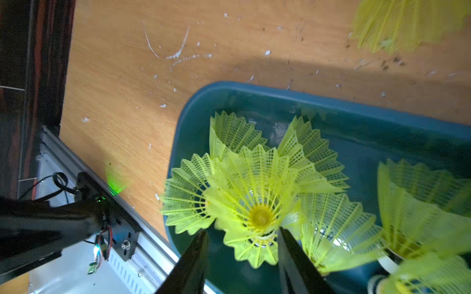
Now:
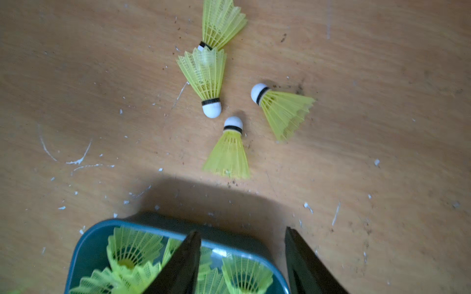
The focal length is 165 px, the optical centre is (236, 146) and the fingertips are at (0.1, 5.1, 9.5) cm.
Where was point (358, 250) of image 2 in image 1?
out of view
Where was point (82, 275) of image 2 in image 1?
[183, 158]
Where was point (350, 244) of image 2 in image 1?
out of view
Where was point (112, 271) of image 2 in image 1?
[212, 158]
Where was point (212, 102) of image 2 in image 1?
out of view
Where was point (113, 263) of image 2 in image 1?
[215, 145]
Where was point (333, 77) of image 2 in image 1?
out of view
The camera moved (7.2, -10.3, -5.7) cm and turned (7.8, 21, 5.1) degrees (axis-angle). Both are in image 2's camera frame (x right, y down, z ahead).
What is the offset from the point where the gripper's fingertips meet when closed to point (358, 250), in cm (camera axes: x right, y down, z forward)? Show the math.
In image 1: out of view, so can't triangulate
Depth by eye ≈ 22.1 cm
Right of the camera ≈ 16.4 cm
Down from the camera ≈ 13.1 cm
Offset = (right, down, depth) - fingertips = (16.4, 13.1, 22.1) - (0.1, 5.1, 9.5) = (16.3, 8.0, 12.6) cm
Between the fingers? no
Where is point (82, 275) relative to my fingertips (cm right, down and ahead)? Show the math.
In image 1: (183, 158)
Lens distortion: small, but non-square pixels can throw off triangulation
Depth by eye ≈ 18.9 cm
Right of the camera ≈ -17.7 cm
Down from the camera ≈ 13.9 cm
Offset = (right, down, depth) - fingertips = (-17.7, 13.9, 18.9) - (0.1, 5.1, 9.5) = (-17.8, 8.8, 9.4) cm
Between the fingers? no
